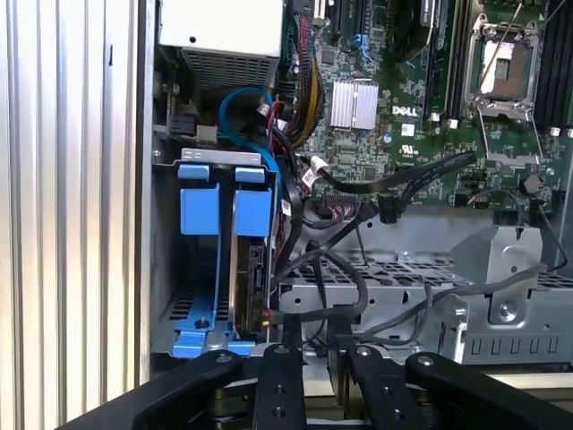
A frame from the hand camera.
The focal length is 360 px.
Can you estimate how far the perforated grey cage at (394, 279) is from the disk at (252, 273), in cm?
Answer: About 14.8 centimeters, straight-line.
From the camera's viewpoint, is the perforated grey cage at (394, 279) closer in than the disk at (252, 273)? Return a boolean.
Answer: False
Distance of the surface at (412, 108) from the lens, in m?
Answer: I'd say 0.350 meters.
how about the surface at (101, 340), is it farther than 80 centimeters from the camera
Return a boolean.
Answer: False
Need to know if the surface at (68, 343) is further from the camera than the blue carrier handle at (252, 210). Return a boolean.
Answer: True
